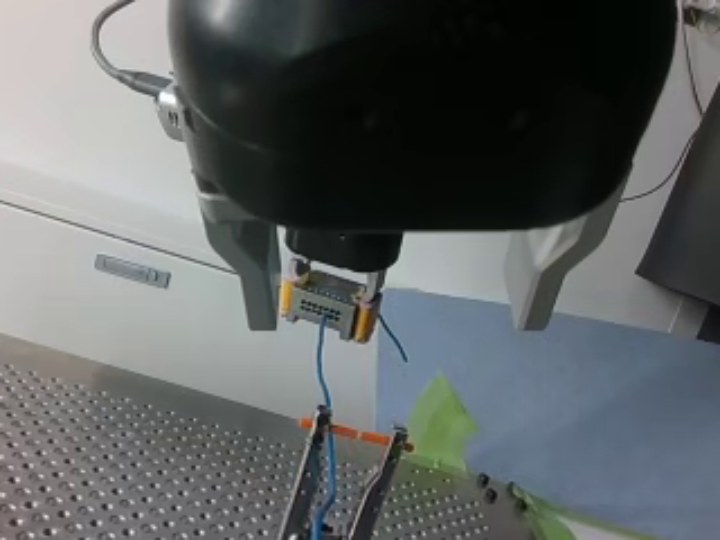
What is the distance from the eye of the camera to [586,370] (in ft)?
3.30

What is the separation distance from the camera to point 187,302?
110.3 cm

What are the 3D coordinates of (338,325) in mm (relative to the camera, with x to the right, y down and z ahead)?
(-14, 35, 436)

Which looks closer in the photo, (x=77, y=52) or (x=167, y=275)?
(x=167, y=275)

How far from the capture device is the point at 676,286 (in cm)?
122.8

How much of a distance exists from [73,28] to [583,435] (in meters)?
1.08

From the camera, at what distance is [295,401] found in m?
1.14

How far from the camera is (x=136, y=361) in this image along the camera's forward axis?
1.12m

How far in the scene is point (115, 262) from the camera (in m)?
1.09

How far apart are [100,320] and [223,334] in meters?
0.20

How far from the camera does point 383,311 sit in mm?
1048

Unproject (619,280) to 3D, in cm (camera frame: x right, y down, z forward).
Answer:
(48.6, 1.9, 129.7)

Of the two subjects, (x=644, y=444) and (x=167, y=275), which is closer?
(x=644, y=444)

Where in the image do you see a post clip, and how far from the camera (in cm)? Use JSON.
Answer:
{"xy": [376, 484], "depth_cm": 24.2}

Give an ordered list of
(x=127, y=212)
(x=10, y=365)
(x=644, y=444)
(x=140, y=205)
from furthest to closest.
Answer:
(x=140, y=205) → (x=127, y=212) → (x=644, y=444) → (x=10, y=365)

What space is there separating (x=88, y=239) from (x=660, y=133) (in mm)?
991

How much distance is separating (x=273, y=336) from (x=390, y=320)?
0.21m

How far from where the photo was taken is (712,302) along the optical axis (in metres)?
1.18
